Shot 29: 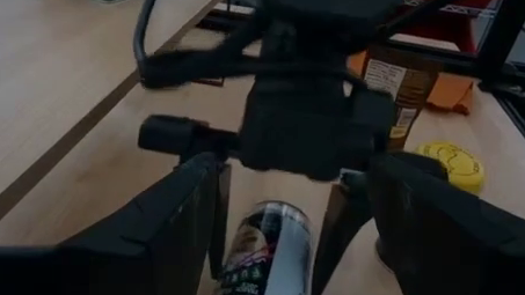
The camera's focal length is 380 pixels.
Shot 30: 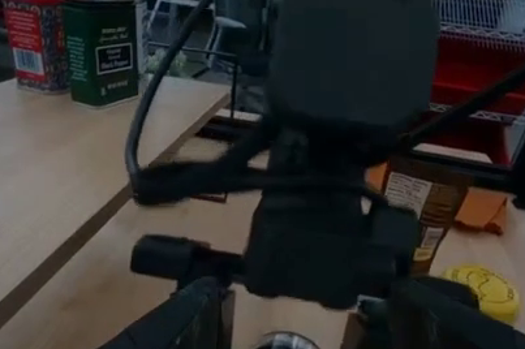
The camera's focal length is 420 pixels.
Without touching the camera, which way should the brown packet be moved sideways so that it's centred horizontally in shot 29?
Left
